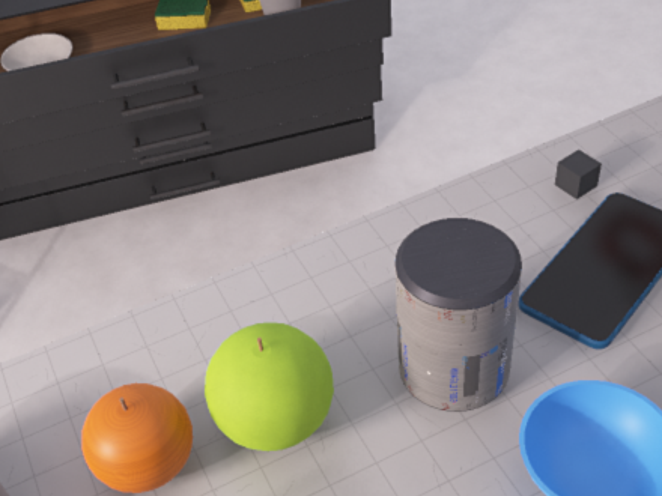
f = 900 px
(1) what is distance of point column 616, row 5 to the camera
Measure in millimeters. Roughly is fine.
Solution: 2323
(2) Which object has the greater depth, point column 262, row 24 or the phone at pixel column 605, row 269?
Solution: point column 262, row 24
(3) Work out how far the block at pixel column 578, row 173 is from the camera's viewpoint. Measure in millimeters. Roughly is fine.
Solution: 694
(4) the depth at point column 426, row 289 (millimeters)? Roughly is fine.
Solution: 509
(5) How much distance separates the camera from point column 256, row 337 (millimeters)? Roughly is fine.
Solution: 542
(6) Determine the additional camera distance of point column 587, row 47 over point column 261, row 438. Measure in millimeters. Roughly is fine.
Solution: 1674
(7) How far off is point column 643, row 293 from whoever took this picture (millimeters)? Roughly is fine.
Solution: 626
